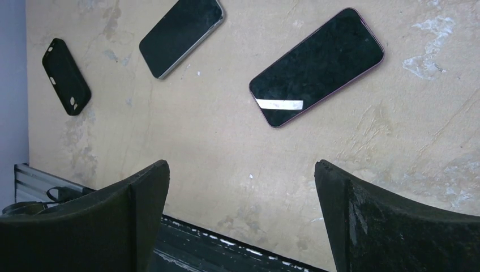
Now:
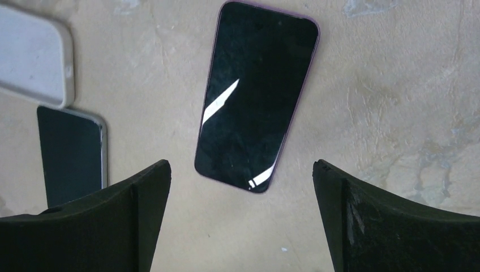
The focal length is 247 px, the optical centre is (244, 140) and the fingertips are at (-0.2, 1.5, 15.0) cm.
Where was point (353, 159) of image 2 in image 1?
[339, 149]
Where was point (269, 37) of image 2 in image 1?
[355, 43]
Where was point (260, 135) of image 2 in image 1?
[303, 92]
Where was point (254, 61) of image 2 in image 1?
[336, 48]
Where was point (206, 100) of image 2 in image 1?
[291, 50]
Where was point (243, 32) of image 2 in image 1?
[344, 29]
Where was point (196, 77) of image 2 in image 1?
[298, 34]
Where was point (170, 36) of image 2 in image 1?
[305, 2]
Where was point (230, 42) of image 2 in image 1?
[333, 29]
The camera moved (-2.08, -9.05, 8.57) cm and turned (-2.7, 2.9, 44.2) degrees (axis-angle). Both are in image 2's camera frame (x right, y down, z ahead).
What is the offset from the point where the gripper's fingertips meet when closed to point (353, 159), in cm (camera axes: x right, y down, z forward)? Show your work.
Match in image 1: (339, 149)
Lens distortion: small
Without the rotation = (339, 149) rotated by (2.7, -2.9, -44.2) degrees = (302, 75)
Disparity in y = 75 − 159 = -84 px
Pixels from centre = 75 − 140 = -65 px
Depth = (focal length × move down − pixels from centre × move ahead) / disparity = (247 × (-9.05) − (-65) × 8.57) / (-84) = (-2235.35 − (-557.05)) / (-84) = -1678.3 / (-84) = 20.0 cm
Right of the camera = (x − centre x) × depth / focal length = (353 − 244) × 20.0 / 247 = 8.8 cm
Down from the camera = (y − centre y) × depth / focal length = (159 − 140) × 20.0 / 247 = 1.5 cm
From the fingertips = (right, down, depth) − fingertips = (8.8, 1.5, 20.0) − (-0.2, 1.5, 15.0) = (9.0, 0.0, 5.0) cm
Is that point where the fingertips would close? no
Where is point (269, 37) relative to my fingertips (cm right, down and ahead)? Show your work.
Match in image 1: (355, 43)
Lens distortion: small
Without the rotation = (355, 43) rotated by (2.7, -2.9, -44.2) degrees = (240, -15)
Disparity in y = -15 − 37 = -52 px
Pixels from centre = -15 − 140 = -155 px
Depth = (focal length × move down − pixels from centre × move ahead) / disparity = (247 × (-9.05) − (-155) × 8.57) / (-52) = (-2235.35 − (-1328.35)) / (-52) = -907 / (-52) = 17.4 cm
Right of the camera = (x − centre x) × depth / focal length = (269 − 244) × 17.4 / 247 = 1.8 cm
Down from the camera = (y − centre y) × depth / focal length = (37 − 140) × 17.4 / 247 = -7.3 cm
From the fingertips = (right, down, depth) − fingertips = (1.8, -7.3, 17.4) − (-0.2, 1.5, 15.0) = (2.0, -8.8, 2.4) cm
Is that point where the fingertips would close? no
